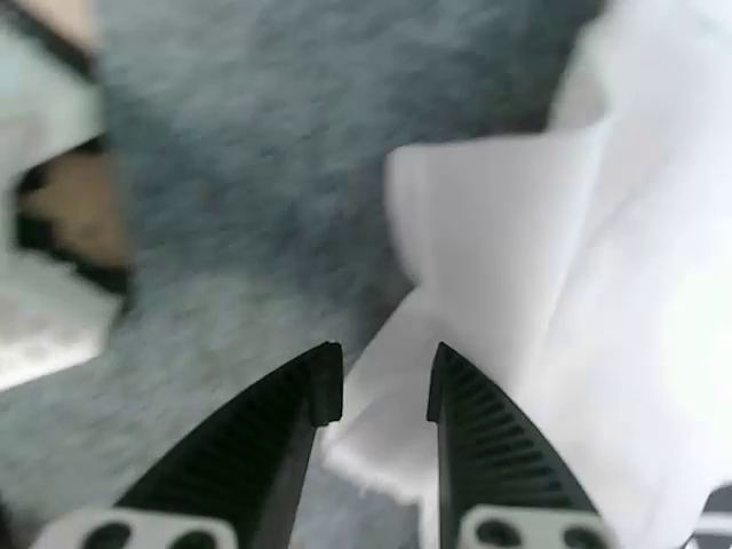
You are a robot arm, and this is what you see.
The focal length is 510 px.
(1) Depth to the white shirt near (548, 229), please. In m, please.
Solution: 0.127 meters
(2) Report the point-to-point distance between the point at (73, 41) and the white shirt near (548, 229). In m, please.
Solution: 0.116 meters
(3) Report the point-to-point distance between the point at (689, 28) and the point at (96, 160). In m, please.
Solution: 0.135 meters
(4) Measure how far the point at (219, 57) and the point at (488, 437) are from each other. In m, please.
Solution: 0.097 meters
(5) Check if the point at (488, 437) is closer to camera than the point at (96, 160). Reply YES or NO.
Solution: YES
